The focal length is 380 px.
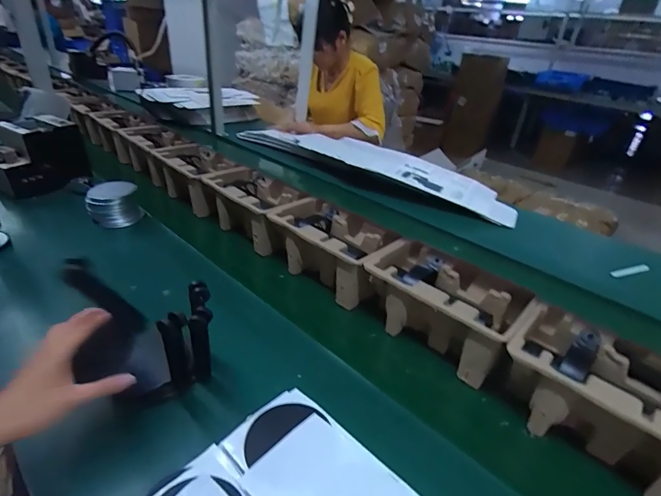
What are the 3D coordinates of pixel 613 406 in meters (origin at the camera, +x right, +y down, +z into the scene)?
(0.295, 0.165, 0.396)

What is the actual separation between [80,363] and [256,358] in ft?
0.686

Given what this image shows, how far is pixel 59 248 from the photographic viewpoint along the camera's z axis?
2.422ft

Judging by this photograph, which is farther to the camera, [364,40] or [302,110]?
[364,40]

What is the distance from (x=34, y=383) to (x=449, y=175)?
1128 millimetres

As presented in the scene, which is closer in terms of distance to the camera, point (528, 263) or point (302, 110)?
point (528, 263)

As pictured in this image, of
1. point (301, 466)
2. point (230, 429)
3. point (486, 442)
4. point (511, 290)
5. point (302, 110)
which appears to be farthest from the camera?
point (302, 110)

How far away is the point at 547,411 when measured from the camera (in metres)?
0.445

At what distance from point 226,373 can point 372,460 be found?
8.66 inches

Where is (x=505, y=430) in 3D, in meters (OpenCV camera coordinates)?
(0.227, 0.236, 0.492)

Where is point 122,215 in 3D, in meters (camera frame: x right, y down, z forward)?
(-0.440, -0.069, 0.804)

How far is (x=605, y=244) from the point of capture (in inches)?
36.00

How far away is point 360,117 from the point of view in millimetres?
1470

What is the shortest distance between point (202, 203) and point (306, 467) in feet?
2.148

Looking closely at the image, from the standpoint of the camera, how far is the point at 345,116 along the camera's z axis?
1679 millimetres

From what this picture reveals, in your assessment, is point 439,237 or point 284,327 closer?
point 284,327

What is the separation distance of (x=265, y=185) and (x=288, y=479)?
0.614 meters

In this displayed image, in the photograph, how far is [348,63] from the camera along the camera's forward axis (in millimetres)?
1526

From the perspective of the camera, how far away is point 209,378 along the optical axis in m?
0.486

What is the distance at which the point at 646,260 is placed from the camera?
888 millimetres

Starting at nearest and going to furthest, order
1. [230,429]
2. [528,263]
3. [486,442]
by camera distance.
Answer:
[230,429] → [486,442] → [528,263]

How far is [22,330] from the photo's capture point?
1.872ft

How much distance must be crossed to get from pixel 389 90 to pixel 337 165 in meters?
1.564
